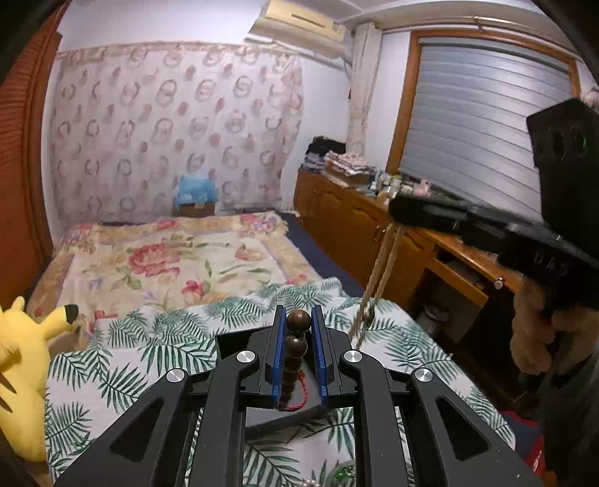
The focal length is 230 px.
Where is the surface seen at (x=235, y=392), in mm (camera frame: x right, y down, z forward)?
(-20, 42, 60)

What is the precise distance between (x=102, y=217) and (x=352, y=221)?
2117mm

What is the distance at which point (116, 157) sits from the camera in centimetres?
128.3

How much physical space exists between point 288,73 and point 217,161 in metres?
1.036

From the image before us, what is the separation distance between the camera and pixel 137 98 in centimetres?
113.4

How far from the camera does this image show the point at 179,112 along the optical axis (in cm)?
139.6

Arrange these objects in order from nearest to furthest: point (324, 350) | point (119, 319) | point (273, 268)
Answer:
1. point (324, 350)
2. point (119, 319)
3. point (273, 268)

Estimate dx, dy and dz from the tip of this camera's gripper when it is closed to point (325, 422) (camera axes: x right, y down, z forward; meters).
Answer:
(0.034, 0.181, 0.108)

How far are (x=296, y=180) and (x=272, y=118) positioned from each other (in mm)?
698

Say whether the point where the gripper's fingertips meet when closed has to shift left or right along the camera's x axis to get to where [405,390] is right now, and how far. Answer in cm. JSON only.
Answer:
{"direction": "right", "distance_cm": 3.7}

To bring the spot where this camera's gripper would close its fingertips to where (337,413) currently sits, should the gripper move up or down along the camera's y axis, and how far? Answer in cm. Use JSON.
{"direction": "down", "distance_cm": 17.6}

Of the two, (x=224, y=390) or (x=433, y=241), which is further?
(x=433, y=241)

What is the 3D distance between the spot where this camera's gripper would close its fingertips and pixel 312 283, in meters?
0.828

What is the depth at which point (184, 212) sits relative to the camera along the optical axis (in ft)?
5.369

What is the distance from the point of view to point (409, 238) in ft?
4.159

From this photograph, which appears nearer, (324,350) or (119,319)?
(324,350)

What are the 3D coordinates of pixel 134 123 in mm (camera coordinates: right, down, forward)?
(-1286, -1029, 1230)

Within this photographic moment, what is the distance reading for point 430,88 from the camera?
1281mm

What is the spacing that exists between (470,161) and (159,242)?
2021 mm

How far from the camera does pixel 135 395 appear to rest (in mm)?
200

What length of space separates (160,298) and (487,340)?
1313 mm

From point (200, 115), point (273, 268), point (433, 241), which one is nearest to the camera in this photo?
point (273, 268)

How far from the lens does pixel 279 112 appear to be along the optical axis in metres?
1.774

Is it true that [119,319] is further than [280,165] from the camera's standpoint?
No

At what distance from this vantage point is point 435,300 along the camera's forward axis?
1.438 metres

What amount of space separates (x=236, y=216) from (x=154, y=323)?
0.954m

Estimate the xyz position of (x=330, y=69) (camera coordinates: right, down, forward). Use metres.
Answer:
(0.305, -1.846, 1.726)
